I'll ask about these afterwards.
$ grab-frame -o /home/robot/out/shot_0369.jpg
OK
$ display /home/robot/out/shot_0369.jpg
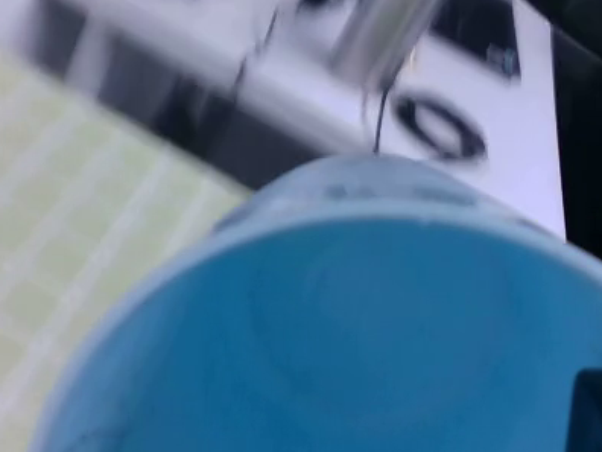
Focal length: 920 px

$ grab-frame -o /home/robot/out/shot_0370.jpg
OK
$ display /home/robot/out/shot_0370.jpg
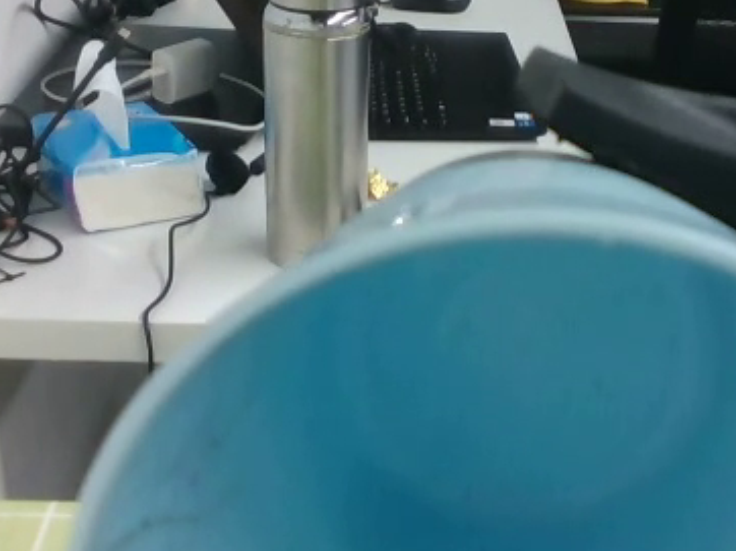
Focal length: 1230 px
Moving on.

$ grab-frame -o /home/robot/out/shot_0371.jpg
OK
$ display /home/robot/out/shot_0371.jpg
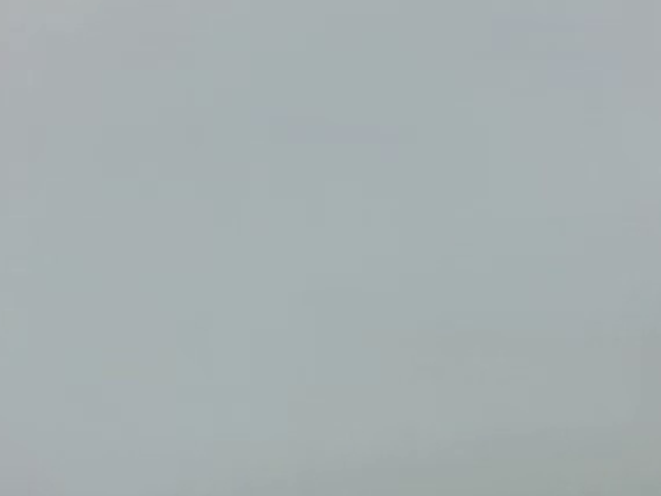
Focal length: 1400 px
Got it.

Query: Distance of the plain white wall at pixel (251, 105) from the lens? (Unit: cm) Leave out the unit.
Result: 51
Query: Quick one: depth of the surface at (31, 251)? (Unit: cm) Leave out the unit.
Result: 54
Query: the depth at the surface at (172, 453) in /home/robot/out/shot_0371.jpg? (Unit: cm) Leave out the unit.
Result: 61
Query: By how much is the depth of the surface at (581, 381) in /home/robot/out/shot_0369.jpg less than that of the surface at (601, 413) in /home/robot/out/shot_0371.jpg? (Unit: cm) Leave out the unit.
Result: 49
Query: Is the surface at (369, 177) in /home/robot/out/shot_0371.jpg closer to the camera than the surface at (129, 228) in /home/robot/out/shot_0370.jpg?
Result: Yes
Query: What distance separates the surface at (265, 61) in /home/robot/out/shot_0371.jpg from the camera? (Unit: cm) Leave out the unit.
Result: 50
